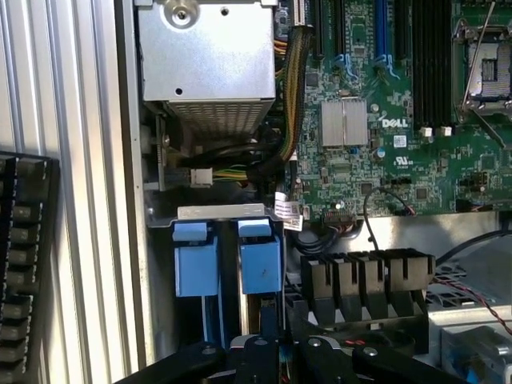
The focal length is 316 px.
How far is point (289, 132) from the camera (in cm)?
22.0
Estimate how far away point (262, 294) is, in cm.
17.1
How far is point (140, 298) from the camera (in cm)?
14.5
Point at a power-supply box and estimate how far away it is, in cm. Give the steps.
Position in the image: (207, 57)
Edge pixels: (142, 69), (274, 66)
Span in pixels = sqrt((274 - 142)^2 + (69 - 66)^2) = 132 px
True span: about 6.1 cm
Distance from the camera = focal length * true span / span in pixels = 316 * 6.1 / 132 = 14.6 cm
